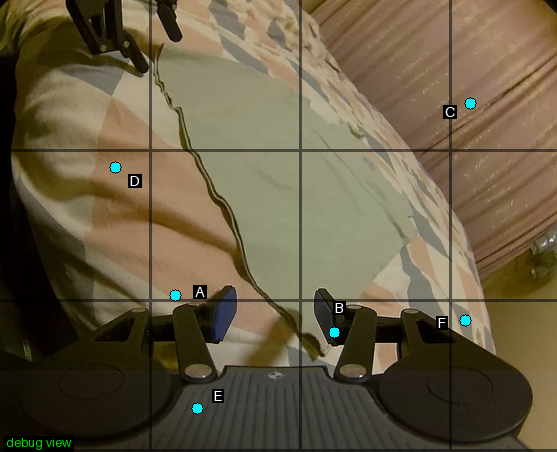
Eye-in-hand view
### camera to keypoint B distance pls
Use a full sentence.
The distance from the camera to keypoint B comes out to 9.4 centimetres.

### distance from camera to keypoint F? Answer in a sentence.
Keypoint F has a depth from the camera of 48.3 centimetres.

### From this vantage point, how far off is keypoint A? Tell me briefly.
Keypoint A appears at a camera distance of 12.9 centimetres.

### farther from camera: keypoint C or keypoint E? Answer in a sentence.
Between keypoint E and keypoint C, the one that lies farther from the camera is keypoint C.

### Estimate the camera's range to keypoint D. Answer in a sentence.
The distance from the camera to keypoint D is 13.9 centimetres.

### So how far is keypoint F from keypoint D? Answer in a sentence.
In the real scene, keypoint F and keypoint D are separated by 69.7 centimetres, point to point.

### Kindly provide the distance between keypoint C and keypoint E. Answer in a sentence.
The Euclidean distance from keypoint C to keypoint E measures 215.4 centimetres.

